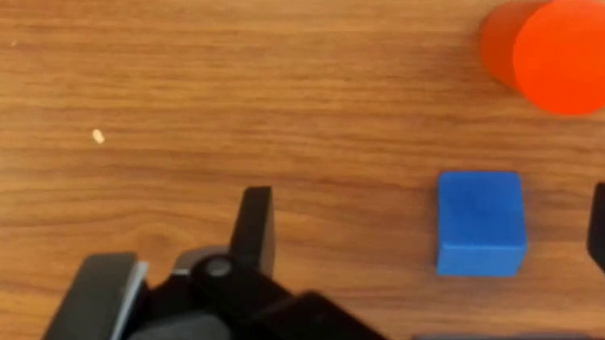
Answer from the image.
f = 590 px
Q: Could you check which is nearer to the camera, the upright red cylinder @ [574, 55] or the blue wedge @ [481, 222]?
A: It looks like the upright red cylinder is nearer.
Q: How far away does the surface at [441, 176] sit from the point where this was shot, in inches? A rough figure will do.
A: Around 8 in.
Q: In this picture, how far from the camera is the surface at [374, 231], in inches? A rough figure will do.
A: Estimated at 9 in.
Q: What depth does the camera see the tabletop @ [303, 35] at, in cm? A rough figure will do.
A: Roughly 21 cm from the viewpoint.
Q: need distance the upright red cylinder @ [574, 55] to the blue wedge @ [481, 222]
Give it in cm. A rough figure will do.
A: I get 8 cm.
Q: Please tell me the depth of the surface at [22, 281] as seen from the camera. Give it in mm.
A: Estimated at 260 mm.
